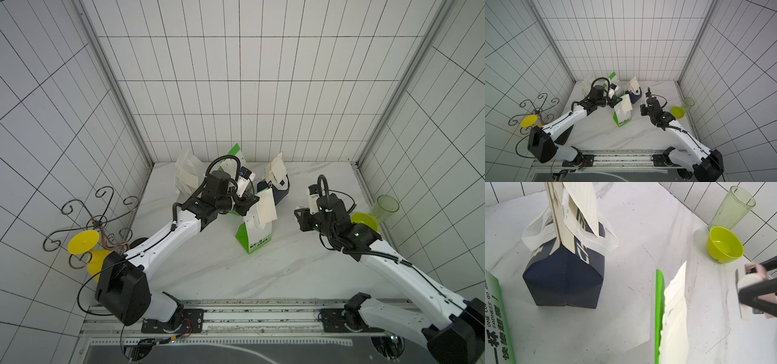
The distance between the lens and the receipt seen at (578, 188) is 20.7 centimeters.
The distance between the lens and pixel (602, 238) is 26.5 centimeters.
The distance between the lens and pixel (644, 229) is 50.2 centimeters.
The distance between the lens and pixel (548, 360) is 29.4 centimeters.
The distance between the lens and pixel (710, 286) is 45.3 centimeters.
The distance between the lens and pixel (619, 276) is 40.2 centimeters.
